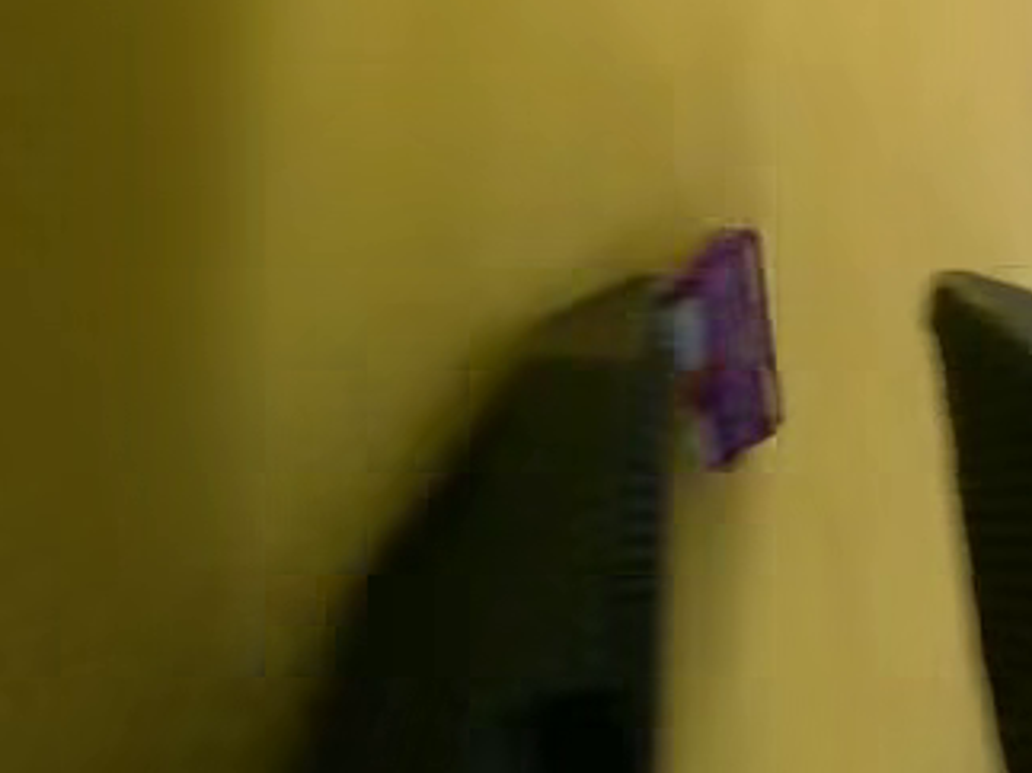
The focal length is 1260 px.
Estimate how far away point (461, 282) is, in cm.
8.5
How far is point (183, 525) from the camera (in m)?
0.063
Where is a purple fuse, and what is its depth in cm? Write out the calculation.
Position in the image: (720, 327)
Opposite edges: (707, 243), (737, 455)
Span in pixels = √((737 - 707)² + (455 - 243)²) = 214 px
True span ≈ 1.9 cm
Distance = focal length · true span / span in pixels = 1260 · 1.9 / 214 = 11.2 cm
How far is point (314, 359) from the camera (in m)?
0.072
